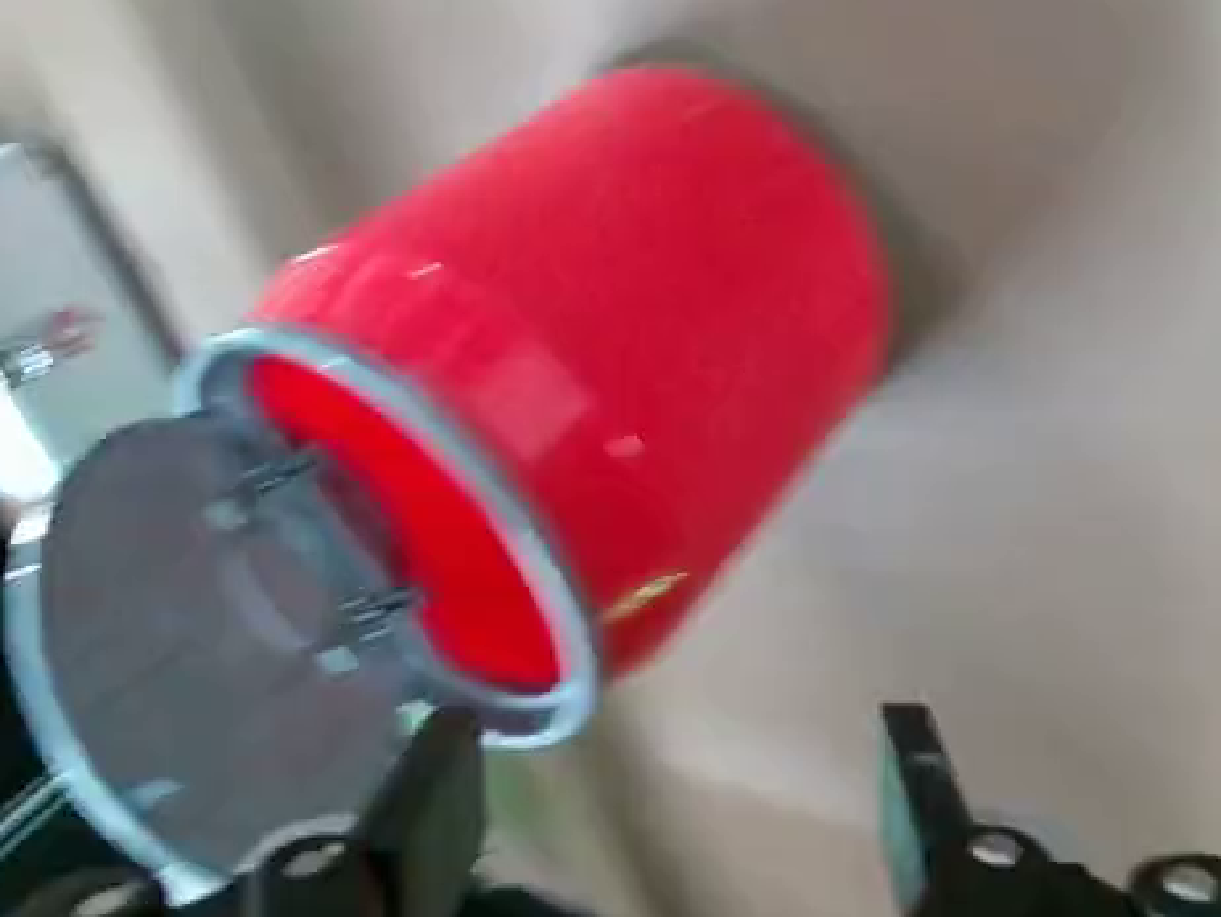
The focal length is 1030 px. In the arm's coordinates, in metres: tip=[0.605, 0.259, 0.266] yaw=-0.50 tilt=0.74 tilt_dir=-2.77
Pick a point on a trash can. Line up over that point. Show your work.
Trash can: pixel (662, 310)
Spot straight below the gripper: (1123, 122)
Gap right in the image ~ -0.096 m
Gap up in the image ~ -0.030 m
Image right, in the arm's axes = (cos(yaw), sin(yaw)) = (cos(-0.50), sin(-0.50)) = (0.878, -0.479)
Image up, in the arm's axes = (-sin(yaw), cos(yaw)) = (0.479, 0.878)
Move = gap right * image right + gap up * image up = -0.096 * (0.878, -0.479) + (-0.030) * (0.479, 0.878) = (-0.099, 0.020) m
New position = tip + move = (0.605, 0.259) + (-0.099, 0.020) = (0.506, 0.279) m
Length of the move = sqrt((-0.099)**2 + 0.020**2) = 0.101 m
Lined up before moving (within 0.02 m)? 0.101 >= 0.02, so no
